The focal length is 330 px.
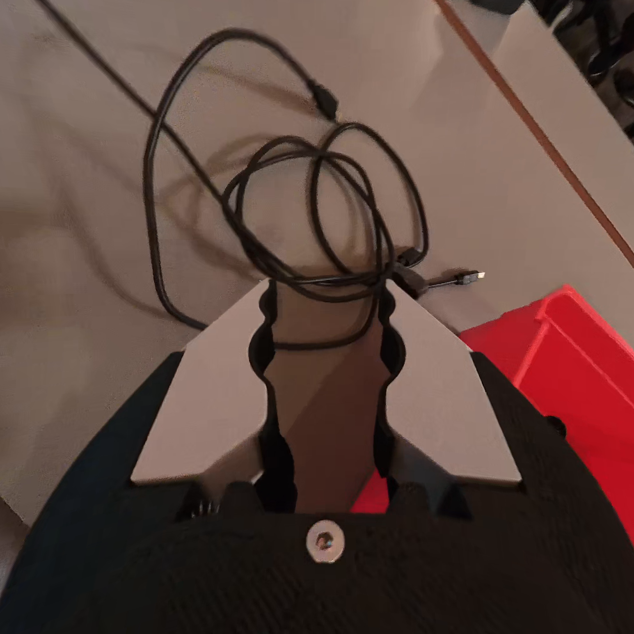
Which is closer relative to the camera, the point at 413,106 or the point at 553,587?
the point at 553,587

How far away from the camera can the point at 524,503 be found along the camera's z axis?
0.057 metres

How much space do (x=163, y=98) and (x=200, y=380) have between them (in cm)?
25.8

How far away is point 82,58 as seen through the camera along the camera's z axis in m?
0.246

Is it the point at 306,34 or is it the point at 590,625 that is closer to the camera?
the point at 590,625

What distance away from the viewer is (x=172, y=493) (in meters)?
0.062

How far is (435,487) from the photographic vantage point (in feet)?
0.213

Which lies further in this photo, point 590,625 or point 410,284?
point 410,284

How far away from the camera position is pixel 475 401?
7.7 cm

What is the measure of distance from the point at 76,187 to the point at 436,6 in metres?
0.443

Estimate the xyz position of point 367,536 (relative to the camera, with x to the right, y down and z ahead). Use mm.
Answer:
(8, 34, 51)

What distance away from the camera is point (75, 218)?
0.735ft

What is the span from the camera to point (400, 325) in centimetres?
10.3

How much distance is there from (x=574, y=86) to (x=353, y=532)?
634 millimetres

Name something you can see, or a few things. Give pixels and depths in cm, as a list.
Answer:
- table [62, 131]: 23.2 cm
- red bin [600, 408]: 26.3 cm

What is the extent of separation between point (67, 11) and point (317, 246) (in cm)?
25.1

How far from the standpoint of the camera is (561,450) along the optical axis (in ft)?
0.215

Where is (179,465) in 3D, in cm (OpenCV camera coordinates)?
(-2.7, 2.9, 6.7)
